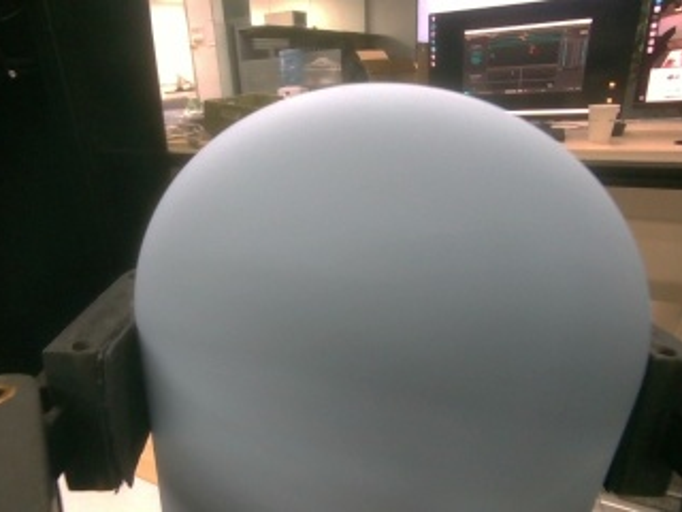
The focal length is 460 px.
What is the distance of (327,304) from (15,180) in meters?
1.351

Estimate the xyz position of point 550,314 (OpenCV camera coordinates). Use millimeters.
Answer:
(27, 8, 63)

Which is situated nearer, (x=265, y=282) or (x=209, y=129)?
(x=265, y=282)

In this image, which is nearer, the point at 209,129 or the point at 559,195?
the point at 559,195

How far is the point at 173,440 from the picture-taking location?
7.6 centimetres

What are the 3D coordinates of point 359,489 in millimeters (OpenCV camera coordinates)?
(2, 33, 66)

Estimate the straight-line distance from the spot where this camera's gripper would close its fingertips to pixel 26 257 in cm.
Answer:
133.1

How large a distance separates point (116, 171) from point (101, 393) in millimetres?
1360

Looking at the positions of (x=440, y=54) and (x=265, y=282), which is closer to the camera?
(x=265, y=282)

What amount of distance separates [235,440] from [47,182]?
1.371 m

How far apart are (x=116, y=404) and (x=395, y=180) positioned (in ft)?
0.178

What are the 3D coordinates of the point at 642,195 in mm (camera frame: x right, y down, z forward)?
(796, -162, 1292)

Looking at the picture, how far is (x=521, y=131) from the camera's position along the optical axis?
2.68 inches

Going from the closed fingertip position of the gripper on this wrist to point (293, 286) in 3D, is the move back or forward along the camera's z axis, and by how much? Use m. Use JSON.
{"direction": "back", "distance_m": 0.050}

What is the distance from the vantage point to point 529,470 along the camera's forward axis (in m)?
0.069

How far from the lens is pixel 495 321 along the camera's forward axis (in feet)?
0.205

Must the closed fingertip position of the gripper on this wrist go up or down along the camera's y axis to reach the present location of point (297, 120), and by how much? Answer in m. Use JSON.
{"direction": "up", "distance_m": 0.026}

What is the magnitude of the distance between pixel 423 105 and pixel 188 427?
61 millimetres

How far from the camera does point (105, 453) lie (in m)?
0.069

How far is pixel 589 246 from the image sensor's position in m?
0.065

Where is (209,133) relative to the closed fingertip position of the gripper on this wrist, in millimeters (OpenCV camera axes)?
(-505, -480, 1636)

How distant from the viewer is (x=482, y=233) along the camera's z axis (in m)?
0.062

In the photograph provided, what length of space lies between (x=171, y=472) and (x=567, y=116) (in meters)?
1.763

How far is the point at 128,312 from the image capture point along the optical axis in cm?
7.8

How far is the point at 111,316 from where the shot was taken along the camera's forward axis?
7.6cm
